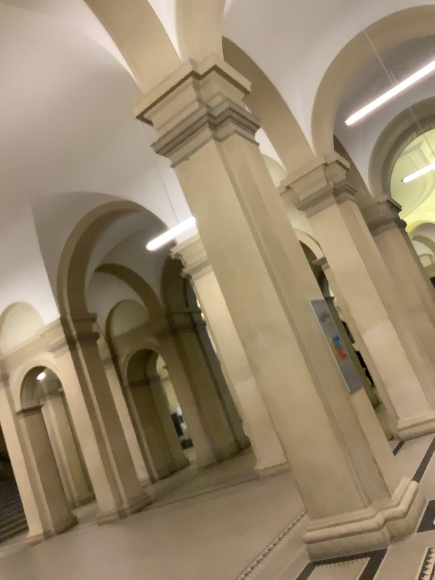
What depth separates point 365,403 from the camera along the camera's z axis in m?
4.57

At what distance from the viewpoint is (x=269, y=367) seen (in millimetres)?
4488

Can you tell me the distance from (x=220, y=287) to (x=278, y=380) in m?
1.07

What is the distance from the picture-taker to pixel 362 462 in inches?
165

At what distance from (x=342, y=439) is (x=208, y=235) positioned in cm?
227

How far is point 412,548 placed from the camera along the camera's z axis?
3658 mm

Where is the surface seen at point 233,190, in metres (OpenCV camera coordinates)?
(0.17, -0.92, 4.77)

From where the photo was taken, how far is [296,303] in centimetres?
452

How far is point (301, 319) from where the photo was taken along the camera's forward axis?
4.48 metres

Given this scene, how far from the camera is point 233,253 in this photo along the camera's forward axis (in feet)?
15.5

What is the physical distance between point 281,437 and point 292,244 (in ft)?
6.05

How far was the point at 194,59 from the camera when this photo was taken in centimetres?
489

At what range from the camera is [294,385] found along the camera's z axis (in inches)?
172

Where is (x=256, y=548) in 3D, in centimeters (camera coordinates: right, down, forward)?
(40, 263, 485)

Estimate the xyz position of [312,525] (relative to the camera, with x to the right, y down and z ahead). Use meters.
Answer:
(0.84, 2.10, 4.23)
